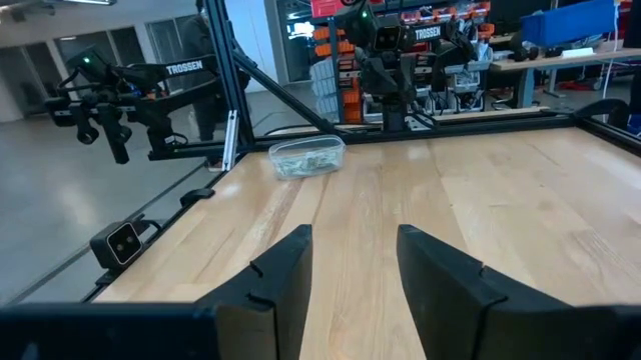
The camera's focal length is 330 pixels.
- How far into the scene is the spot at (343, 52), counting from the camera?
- About 2.56 metres.
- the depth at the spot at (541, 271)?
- About 0.31 metres.
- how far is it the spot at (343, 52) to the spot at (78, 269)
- About 2.35 metres.
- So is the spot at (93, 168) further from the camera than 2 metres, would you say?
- Yes.
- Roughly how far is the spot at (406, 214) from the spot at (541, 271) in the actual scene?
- About 0.17 metres.
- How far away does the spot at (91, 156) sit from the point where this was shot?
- About 4.22 metres.
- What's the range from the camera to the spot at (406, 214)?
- About 0.44 metres.
